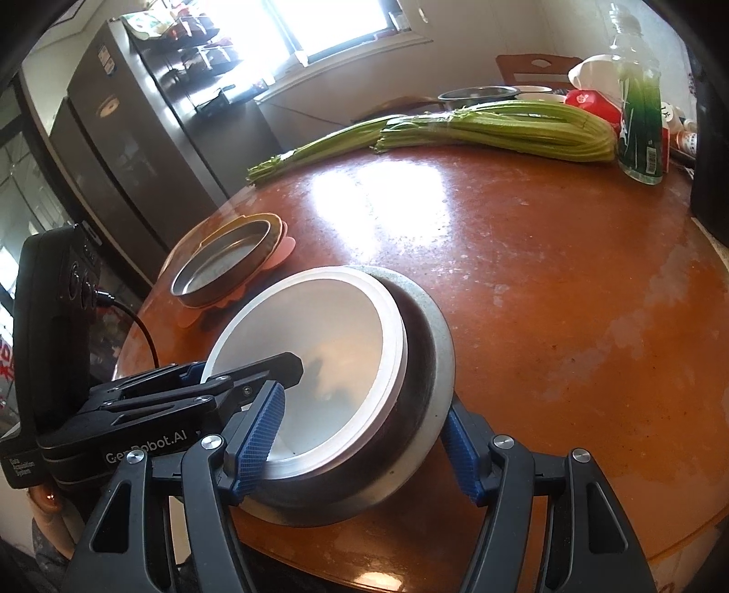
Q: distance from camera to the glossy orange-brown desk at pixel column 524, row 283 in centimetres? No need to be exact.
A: 17
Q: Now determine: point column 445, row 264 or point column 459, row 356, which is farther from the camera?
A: point column 445, row 264
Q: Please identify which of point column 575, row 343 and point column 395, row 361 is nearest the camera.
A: point column 395, row 361
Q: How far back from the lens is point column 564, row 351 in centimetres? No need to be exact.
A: 13
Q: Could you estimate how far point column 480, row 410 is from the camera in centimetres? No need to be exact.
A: 13
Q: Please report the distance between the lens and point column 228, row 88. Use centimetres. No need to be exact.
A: 75
